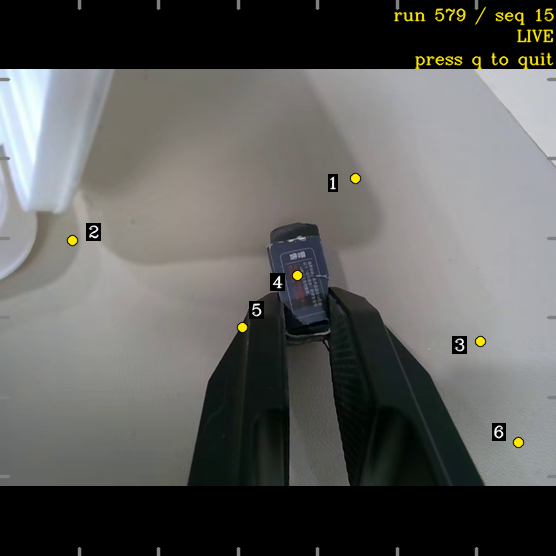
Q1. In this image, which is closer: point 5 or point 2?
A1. Point 5

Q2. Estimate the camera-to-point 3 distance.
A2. 100 mm

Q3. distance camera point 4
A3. 94 mm

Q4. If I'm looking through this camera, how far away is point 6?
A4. 90 mm

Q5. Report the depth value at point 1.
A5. 120 mm

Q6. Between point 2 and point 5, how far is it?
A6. 65 mm

